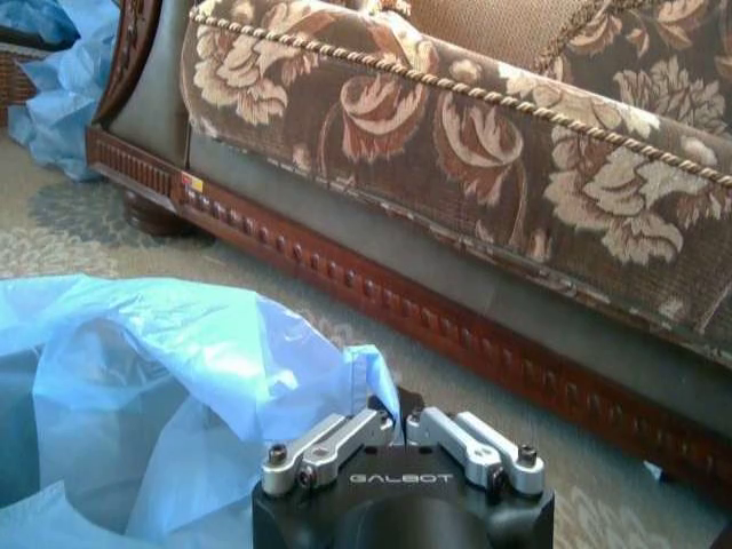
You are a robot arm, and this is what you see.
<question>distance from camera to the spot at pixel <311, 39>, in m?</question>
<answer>0.598 meters</answer>
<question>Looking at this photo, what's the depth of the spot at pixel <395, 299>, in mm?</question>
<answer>727 millimeters</answer>
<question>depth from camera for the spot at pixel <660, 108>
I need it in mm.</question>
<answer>982 millimeters</answer>
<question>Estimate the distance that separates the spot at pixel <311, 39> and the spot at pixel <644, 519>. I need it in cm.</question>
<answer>85.8 centimeters</answer>
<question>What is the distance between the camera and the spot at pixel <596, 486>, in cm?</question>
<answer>69.8 centimeters</answer>
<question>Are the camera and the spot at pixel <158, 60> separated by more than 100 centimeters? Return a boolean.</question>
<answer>False</answer>
